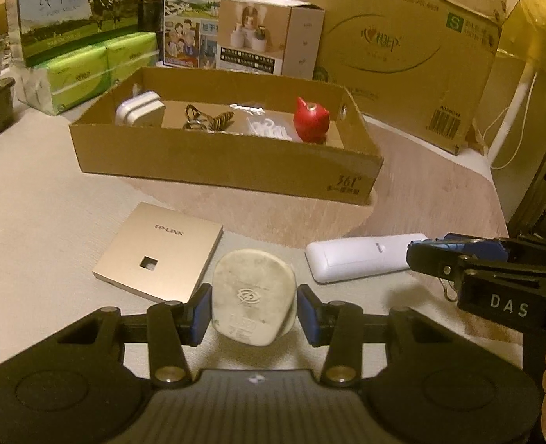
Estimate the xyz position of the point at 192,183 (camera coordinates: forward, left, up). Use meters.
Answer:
(0.298, 0.084, 0.041)

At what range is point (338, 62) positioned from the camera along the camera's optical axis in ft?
1.54

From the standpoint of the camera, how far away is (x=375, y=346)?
20.1 centimetres

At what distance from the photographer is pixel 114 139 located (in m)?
0.25

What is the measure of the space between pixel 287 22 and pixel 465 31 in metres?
0.30

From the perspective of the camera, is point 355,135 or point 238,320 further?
point 355,135

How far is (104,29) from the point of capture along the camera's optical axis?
1.357 ft

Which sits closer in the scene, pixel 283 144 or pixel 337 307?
pixel 337 307

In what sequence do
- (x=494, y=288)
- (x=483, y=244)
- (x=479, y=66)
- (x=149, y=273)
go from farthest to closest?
(x=479, y=66)
(x=149, y=273)
(x=483, y=244)
(x=494, y=288)

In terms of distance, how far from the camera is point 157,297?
0.639ft

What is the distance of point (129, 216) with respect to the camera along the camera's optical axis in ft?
0.79

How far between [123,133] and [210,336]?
0.20 m

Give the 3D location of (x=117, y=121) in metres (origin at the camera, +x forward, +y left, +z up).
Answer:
(0.287, 0.178, 0.117)

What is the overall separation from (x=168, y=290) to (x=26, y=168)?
286 millimetres

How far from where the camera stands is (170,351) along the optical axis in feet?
0.23

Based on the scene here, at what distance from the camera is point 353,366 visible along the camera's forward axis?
0.06 m

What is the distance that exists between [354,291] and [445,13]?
0.46m

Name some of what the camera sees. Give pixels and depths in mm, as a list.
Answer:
- scuffed off-white plastic plug [252, 298]: 136 mm
